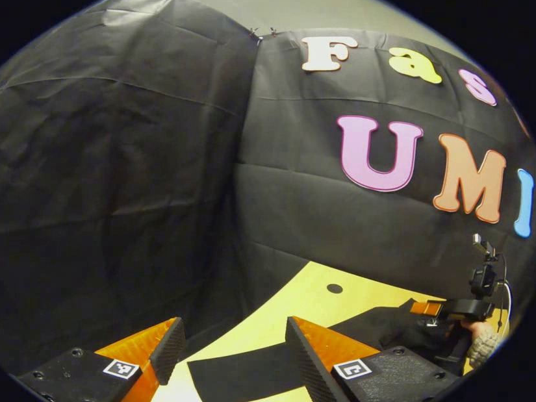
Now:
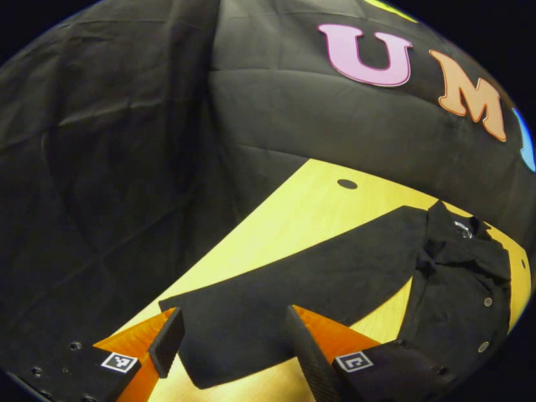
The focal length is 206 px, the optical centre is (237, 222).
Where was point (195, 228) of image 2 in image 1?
[206, 305]
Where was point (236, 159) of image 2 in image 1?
[250, 251]
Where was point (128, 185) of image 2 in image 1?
[159, 269]
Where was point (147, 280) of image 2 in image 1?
hidden
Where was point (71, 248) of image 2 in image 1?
[105, 309]
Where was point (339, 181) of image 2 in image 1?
[328, 286]
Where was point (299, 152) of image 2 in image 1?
[302, 254]
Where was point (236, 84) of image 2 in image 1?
[257, 182]
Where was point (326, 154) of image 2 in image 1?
[324, 257]
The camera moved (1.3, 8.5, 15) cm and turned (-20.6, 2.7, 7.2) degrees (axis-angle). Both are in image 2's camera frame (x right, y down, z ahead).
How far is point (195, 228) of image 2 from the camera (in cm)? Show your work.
In image 1: (206, 305)
Lens distortion: too large to triangulate
Depth by eye ~ 74.8 cm
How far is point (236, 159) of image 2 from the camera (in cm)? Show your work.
In image 1: (250, 251)
Lens distortion: too large to triangulate
Depth by eye ~ 75.6 cm
